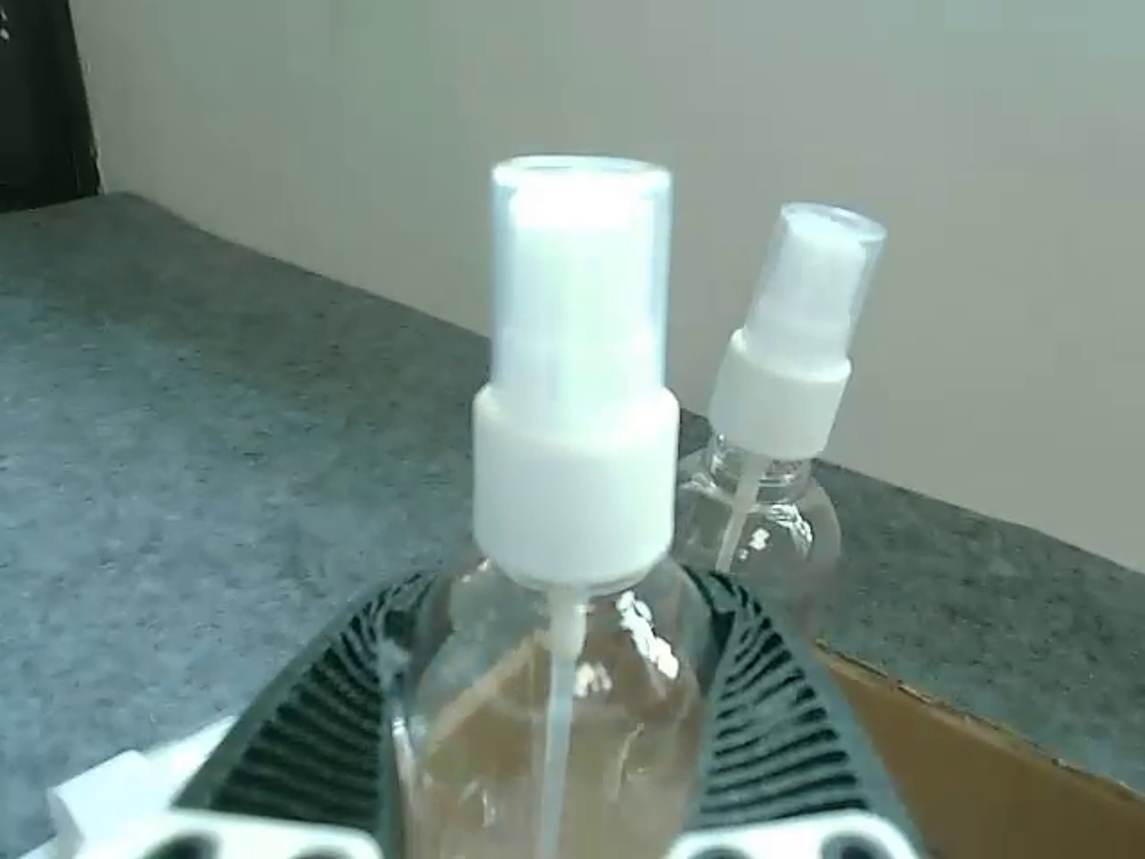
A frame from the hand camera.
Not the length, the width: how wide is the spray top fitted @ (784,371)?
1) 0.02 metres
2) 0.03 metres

1

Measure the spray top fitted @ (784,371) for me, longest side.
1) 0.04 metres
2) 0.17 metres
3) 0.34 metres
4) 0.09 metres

1

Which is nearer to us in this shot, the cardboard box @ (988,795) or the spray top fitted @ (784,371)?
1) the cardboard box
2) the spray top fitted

2

